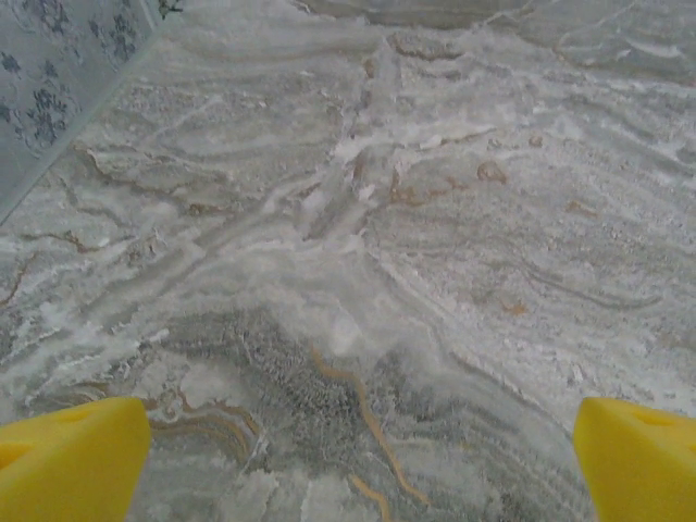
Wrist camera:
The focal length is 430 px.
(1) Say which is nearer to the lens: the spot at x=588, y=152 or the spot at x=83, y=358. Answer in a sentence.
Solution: Between the spot at x=588, y=152 and the spot at x=83, y=358, the one that comes first in depth is the spot at x=83, y=358.
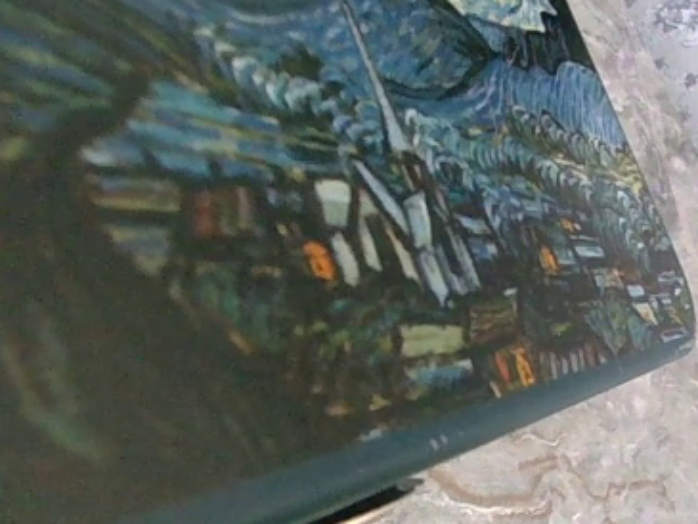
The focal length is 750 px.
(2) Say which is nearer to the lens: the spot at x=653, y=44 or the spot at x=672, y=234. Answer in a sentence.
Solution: Between the spot at x=653, y=44 and the spot at x=672, y=234, the one that comes first in depth is the spot at x=672, y=234.
